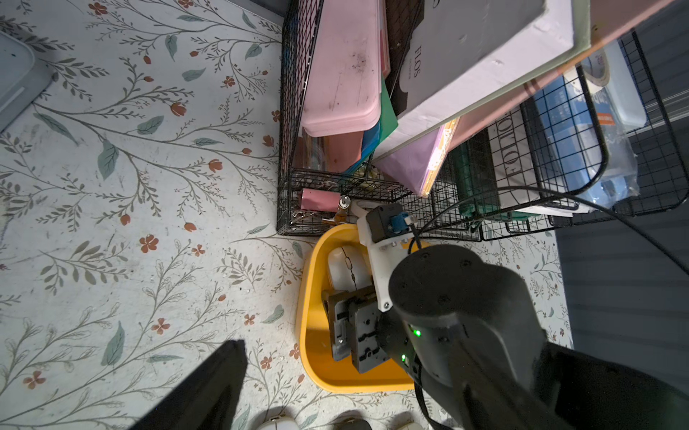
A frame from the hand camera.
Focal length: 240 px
- So which is further, the point at [81, 262] or the point at [280, 42]?
1. the point at [280, 42]
2. the point at [81, 262]
- 1. the point at [280, 42]
- Which is closer to the camera if you compare the point at [490, 34] and the point at [265, 129]?
1. the point at [490, 34]
2. the point at [265, 129]
- 1. the point at [490, 34]
- Looking at this photo, what's the depth of the point at [115, 228]?
1. 0.24 metres
2. 0.37 metres
- 1. 0.24 metres
- I'd like the distance from the camera to the point at [311, 126].
1. 0.25 metres
2. 0.52 metres
3. 1.07 metres
- 1. 0.25 metres
- How far is the point at [237, 84] from the point at [81, 262]?
1. 0.17 metres
2. 0.39 metres
3. 0.25 metres
4. 0.59 metres
- 3. 0.25 metres
- How much distance separates the camera from the point at [237, 84]?
1. 0.33 metres
2. 1.46 metres
3. 0.69 metres
- 1. 0.33 metres
- Could you tell me how far apart the point at [115, 228] and the point at [280, 42] really are?
1. 0.52 metres
2. 0.32 metres
- 2. 0.32 metres
